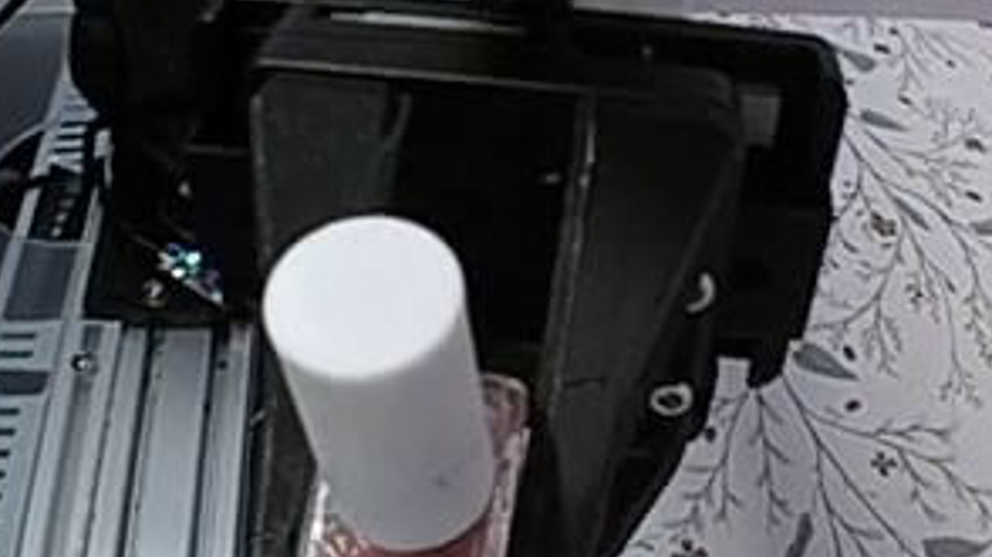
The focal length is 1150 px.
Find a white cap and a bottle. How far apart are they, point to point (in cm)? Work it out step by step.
White cap: pixel (366, 305), depth ≈ 8.5 cm
Bottle: pixel (420, 440), depth ≈ 9.0 cm
Difference across the image ≈ 1.2 cm
Depth difference = 9.0 - 8.5 = 0.5 cm
Straight-line distance = sqrt(difference across the image^2 + depth difference^2) = sqrt(1.2^2 + 0.5^2) = 1.3 cm
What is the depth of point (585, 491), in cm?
11.9
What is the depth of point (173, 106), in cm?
49.6
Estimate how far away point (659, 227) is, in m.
0.14
